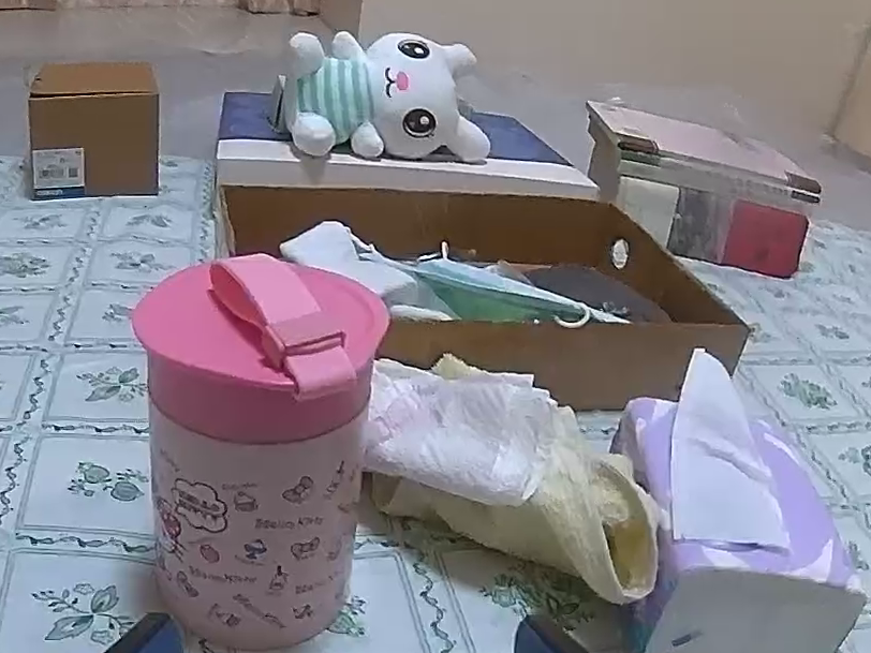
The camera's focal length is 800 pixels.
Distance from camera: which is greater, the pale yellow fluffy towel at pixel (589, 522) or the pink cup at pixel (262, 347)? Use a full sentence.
Comparing the pale yellow fluffy towel at pixel (589, 522) with the pink cup at pixel (262, 347), the object at greater depth is the pale yellow fluffy towel.
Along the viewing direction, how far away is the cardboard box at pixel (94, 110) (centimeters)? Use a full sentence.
Looking through the camera, the cardboard box at pixel (94, 110) is about 65.7 cm away.
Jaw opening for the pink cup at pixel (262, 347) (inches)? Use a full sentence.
Measured across, the pink cup at pixel (262, 347) comes to 3.0 in.
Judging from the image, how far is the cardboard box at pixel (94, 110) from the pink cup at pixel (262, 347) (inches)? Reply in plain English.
Straight-line distance, the cardboard box at pixel (94, 110) to the pink cup at pixel (262, 347): 20.4 in.
